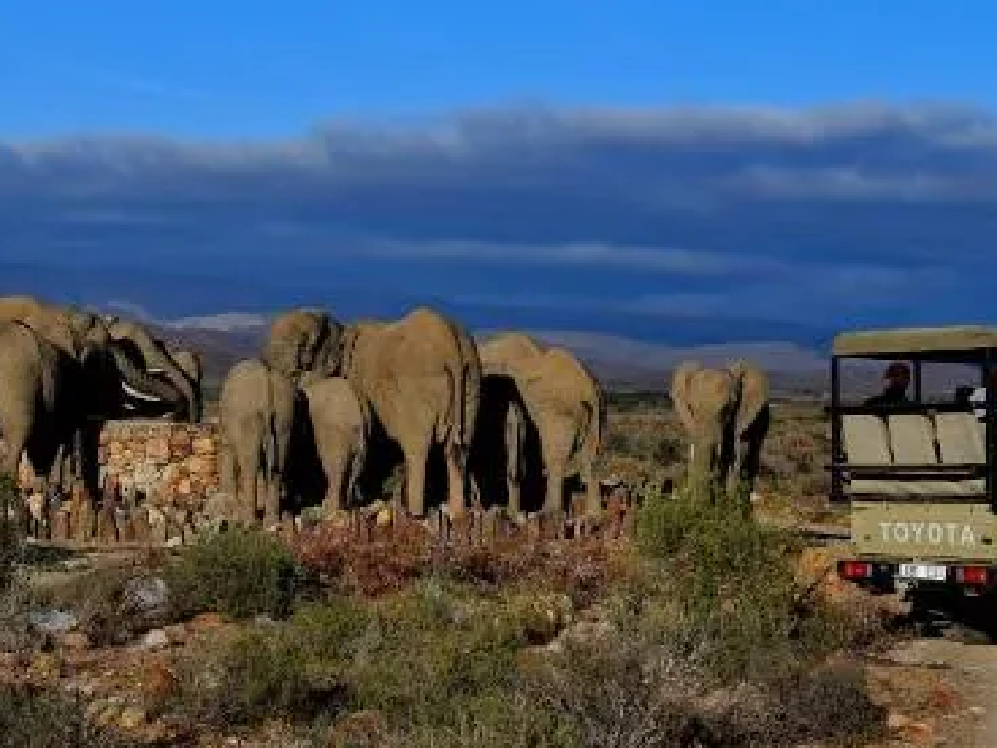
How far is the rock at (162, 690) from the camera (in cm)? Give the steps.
Endpoints: (155, 660), (155, 718)
True size ≈ 39.7 cm
Apparent size = 718 − 660 = 58 px
Focal length ≈ 2220 px
Distance = focal length × true size ÷ apparent size = 2220 × 39.7 ÷ 58 = 1519.6 cm
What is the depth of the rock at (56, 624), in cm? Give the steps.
Endpoints: (31, 625), (78, 619)
True size ≈ 36.6 cm
Apparent size = √((78 − 31)² + (625 − 619)²) = 47 px
Distance = focal length × true size ÷ apparent size = 2220 × 36.6 ÷ 47 = 1728.8 cm
